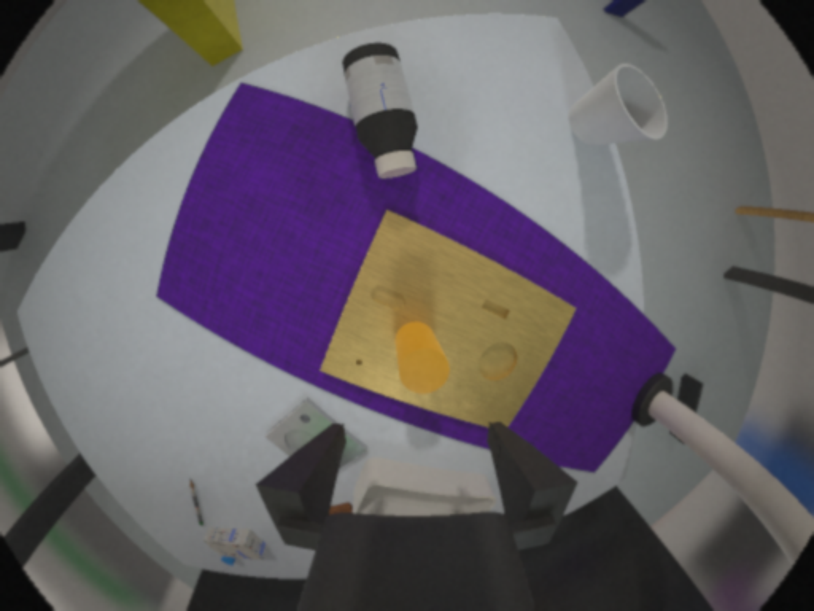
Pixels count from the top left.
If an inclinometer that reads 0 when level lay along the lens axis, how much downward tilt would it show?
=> 76°
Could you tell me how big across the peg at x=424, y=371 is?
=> 4 cm
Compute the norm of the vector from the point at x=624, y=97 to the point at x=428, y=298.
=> 30 cm
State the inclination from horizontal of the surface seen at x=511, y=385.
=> 1°
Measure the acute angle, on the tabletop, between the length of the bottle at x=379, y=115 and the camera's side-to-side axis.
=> 78°
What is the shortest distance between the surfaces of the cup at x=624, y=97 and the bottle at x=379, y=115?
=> 17 cm
